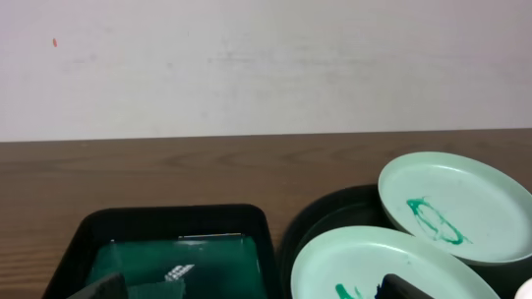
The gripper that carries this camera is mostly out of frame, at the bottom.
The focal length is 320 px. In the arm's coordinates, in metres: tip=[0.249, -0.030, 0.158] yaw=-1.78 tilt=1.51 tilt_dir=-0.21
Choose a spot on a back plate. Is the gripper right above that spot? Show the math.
Back plate: pixel (463, 205)
Where the gripper would land: below the picture
Gap right in the picture ≈ 0.275 m
Gap up in the picture ≈ 0.268 m
Picture right, in the arm's axes = (cos(yaw), sin(yaw)) = (cos(-1.78), sin(-1.78)) = (-0.208, -0.978)
Picture up, in the arm's axes = (-sin(yaw), cos(yaw)) = (0.978, -0.208)
Move = gap right * picture right + gap up * picture up = 0.275 * (-0.208, -0.978) + 0.268 * (0.978, -0.208) = (0.205, -0.325) m
New position = tip + move = (0.249, -0.030) + (0.205, -0.325) = (0.454, -0.355) m
Length of the move = sqrt(0.205^2 + (-0.325)^2) = 0.384 m
Lined up (within 0.02 m)? 0.384 >= 0.02, so no
